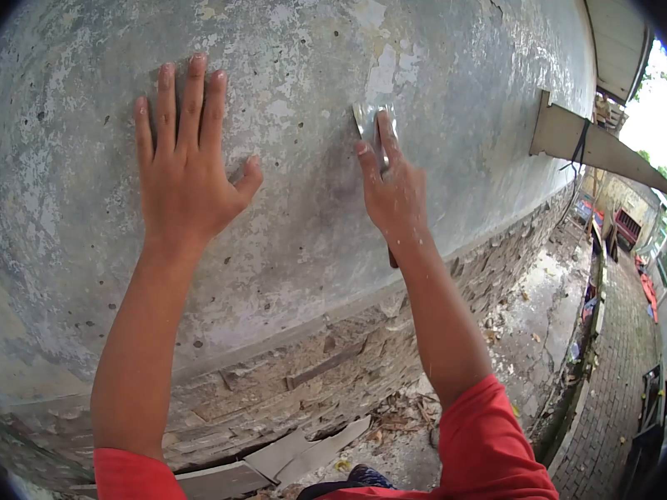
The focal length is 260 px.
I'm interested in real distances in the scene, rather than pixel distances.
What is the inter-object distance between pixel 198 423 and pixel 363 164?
577mm

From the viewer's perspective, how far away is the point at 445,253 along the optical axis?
606 mm

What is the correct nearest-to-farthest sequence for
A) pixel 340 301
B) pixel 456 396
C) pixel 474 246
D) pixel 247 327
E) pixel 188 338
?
pixel 456 396 → pixel 188 338 → pixel 247 327 → pixel 340 301 → pixel 474 246

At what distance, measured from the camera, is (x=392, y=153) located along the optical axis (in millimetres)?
260

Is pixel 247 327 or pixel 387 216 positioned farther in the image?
pixel 247 327

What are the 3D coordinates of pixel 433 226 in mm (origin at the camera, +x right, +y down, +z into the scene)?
(204, -48, 495)

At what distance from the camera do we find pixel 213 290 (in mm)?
284

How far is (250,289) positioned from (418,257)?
210 mm

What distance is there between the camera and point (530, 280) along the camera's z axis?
2306 mm

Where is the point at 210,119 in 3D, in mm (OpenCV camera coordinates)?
(-98, -105, 170)

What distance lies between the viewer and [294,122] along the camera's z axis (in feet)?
0.751

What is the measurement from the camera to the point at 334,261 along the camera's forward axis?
37.9 centimetres

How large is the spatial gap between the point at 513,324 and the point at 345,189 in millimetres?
2369

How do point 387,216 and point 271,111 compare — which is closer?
point 271,111

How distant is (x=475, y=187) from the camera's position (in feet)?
1.707

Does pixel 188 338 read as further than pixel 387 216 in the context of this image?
Yes

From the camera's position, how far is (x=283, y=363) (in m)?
0.421

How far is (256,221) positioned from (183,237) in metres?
0.102

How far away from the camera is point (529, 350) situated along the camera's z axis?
5.296ft

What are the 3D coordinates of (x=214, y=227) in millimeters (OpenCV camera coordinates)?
(-102, -20, 204)

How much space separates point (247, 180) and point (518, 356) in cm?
230.4

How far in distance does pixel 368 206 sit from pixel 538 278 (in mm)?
3231

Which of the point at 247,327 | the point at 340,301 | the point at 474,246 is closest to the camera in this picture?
the point at 247,327
